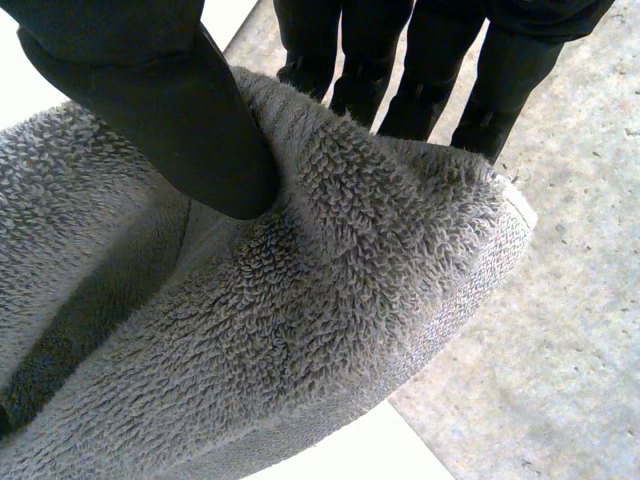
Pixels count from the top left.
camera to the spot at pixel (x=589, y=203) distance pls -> 582 millimetres.
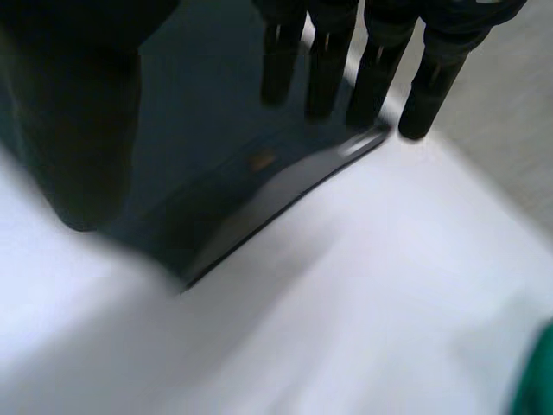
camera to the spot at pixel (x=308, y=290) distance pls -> 279 millimetres.
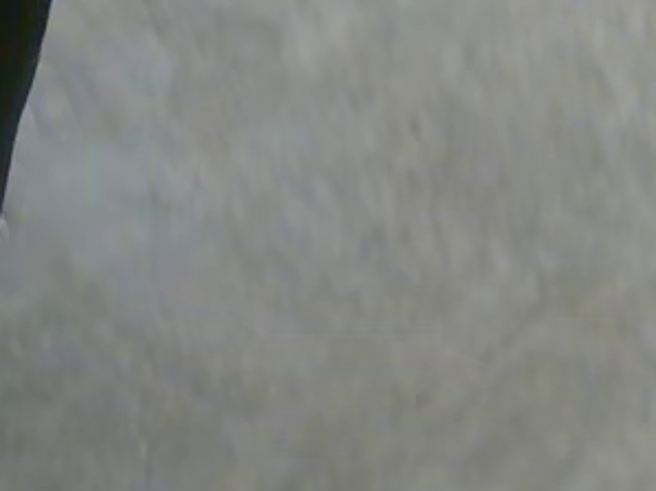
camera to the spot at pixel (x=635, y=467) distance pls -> 896 millimetres.
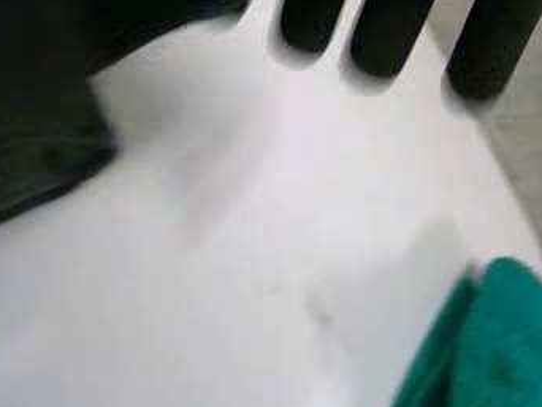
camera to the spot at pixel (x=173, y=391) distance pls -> 195 millimetres.
